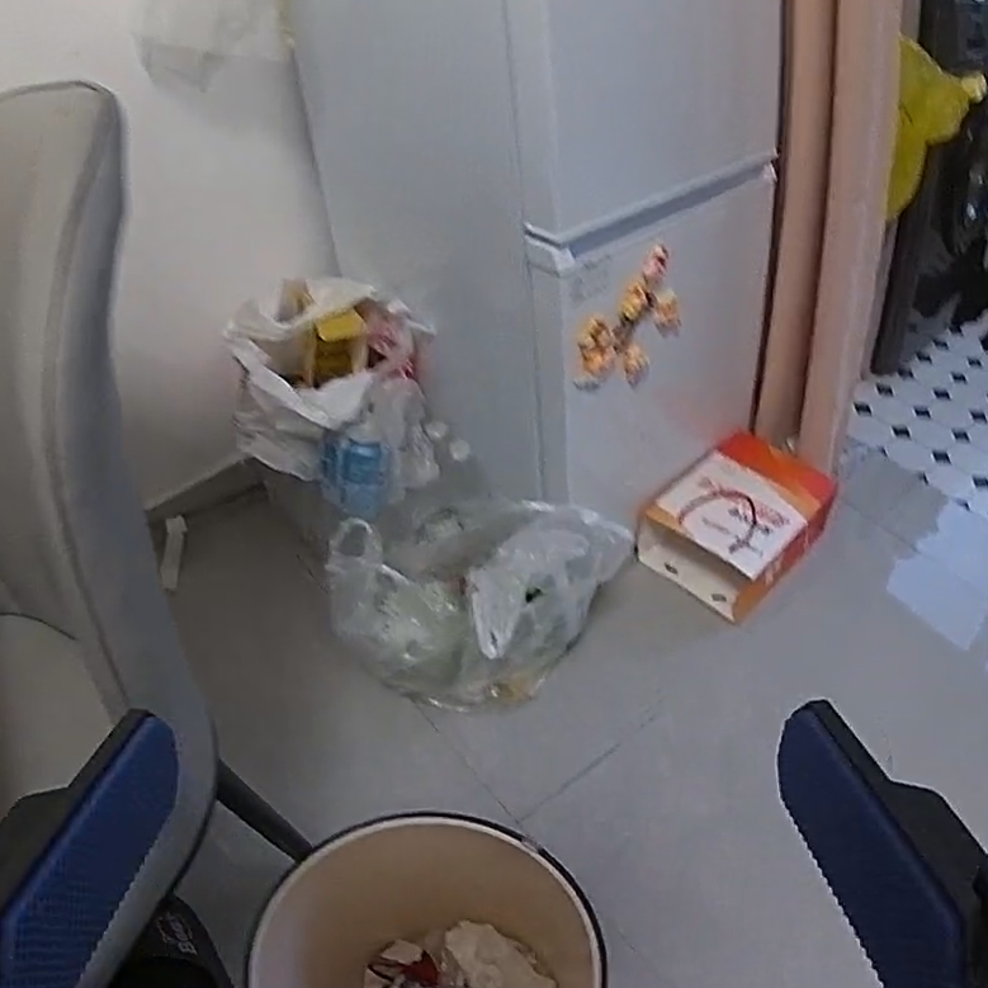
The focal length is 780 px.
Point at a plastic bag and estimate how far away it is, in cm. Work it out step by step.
Position in the image: (471, 601)
Edge pixels: (332, 619), (597, 591)
Size in pixels = sqrt((597 - 332)^2 + (619 - 591)^2) = 266 px
Actual size: about 34.1 cm
Depth = focal length * actual size / size in pixels = 780 * 34.1 / 266 = 100.0 cm
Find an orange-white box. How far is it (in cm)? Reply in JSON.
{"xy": [745, 515], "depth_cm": 112.2}
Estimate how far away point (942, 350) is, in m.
1.585
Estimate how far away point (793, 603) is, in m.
1.130
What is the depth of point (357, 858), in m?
0.530
